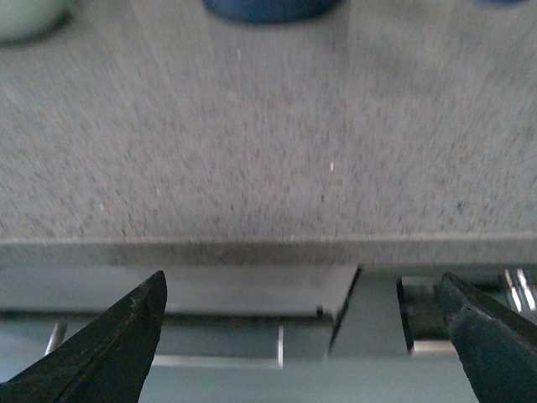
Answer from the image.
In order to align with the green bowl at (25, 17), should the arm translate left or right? Left
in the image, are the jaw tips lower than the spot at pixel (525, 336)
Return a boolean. False
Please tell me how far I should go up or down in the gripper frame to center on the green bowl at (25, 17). 0.067 metres up
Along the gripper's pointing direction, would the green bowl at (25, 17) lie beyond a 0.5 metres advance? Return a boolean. False
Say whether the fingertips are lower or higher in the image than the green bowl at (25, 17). Lower
